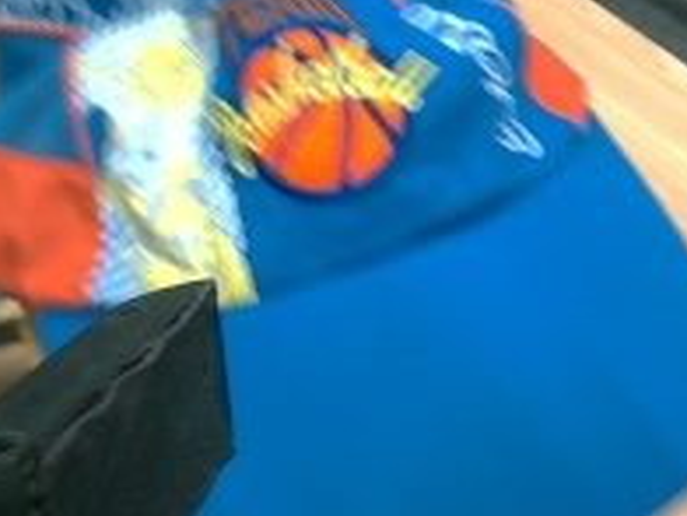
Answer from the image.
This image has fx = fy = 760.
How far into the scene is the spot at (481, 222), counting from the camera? 16.0 cm.
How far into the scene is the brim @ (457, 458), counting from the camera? 13.4 cm.
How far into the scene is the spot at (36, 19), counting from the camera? 22.4 cm.
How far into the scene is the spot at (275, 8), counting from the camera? 15.5 cm.
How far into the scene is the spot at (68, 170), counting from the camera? 19.2 cm.
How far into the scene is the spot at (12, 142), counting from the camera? 20.9 cm.
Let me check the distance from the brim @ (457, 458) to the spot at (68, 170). 11.5 cm.
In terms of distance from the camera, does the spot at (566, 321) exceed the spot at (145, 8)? No.
